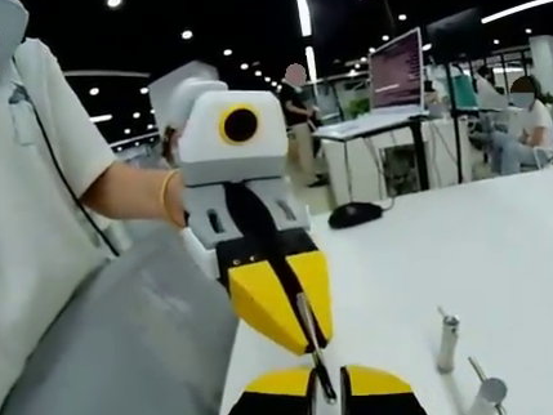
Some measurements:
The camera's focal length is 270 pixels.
Query: What's the range from the camera to the surface at x=436, y=74?
Result: approx. 1.649 metres
Query: Let me know the depth of the surface at x=453, y=96.
Result: approx. 1.440 metres
Query: Does the camera see the surface at x=500, y=236 from a shorter distance than the surface at x=438, y=205?
Result: yes
